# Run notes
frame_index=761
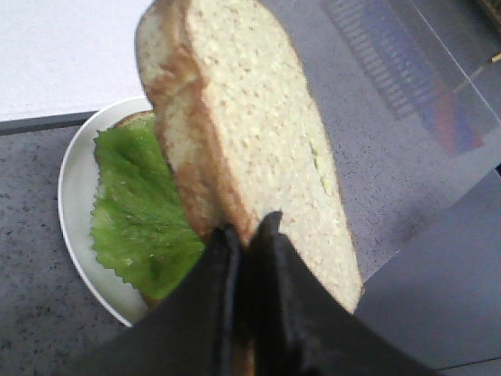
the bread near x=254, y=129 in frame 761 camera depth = 0.13 m
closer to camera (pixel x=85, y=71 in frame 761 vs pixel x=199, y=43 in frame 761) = pixel x=199, y=43 in frame 761
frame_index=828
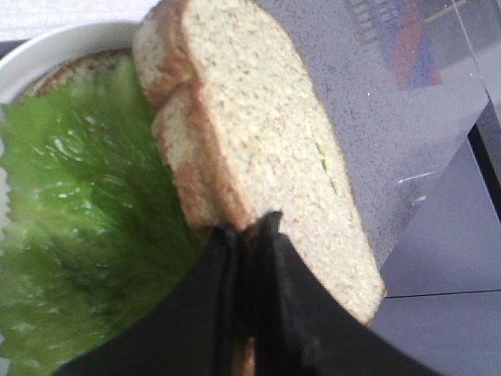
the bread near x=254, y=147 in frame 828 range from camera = 0.13 m
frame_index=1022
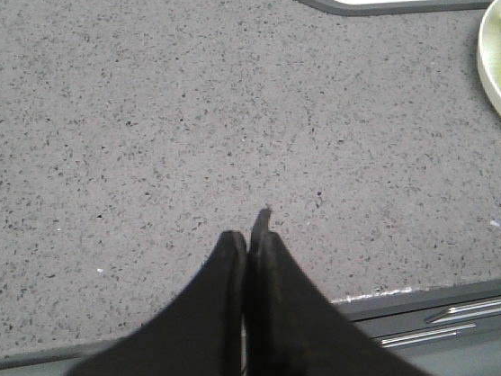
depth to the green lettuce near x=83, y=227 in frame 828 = 0.13 m
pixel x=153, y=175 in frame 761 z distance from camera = 0.27 m
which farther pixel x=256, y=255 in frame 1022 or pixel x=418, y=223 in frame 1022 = pixel x=418, y=223 in frame 1022
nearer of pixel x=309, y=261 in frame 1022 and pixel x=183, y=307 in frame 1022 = pixel x=183, y=307 in frame 1022
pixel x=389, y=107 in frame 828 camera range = 0.44 m
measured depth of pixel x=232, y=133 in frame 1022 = 0.28 m
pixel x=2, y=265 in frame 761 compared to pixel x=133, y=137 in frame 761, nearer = pixel x=2, y=265 in frame 761
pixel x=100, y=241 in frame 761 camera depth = 0.25 m
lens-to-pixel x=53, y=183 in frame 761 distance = 0.27 m
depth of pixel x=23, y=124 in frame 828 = 0.13 m
